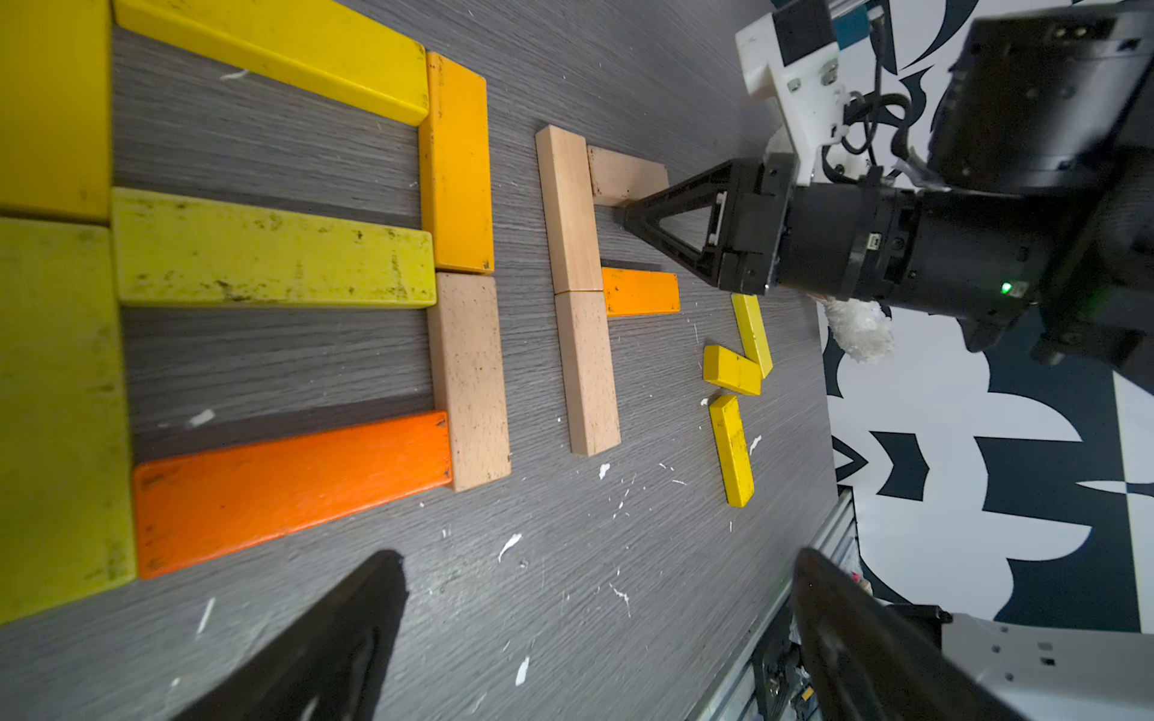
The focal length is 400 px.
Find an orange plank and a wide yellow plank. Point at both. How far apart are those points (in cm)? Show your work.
Orange plank: at (218, 501), depth ≈ 11.9 cm
Wide yellow plank: at (198, 251), depth ≈ 12.0 cm
Gap across the image ≈ 7.0 cm
Depth gap = 12.0 − 11.9 = 0.1 cm
Distance = √(gap across the image² + depth gap²) = √(7.0² + 0.1²) = 7.0 cm
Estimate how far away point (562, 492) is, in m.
0.235
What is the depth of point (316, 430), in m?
0.149
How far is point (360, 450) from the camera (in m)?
0.147
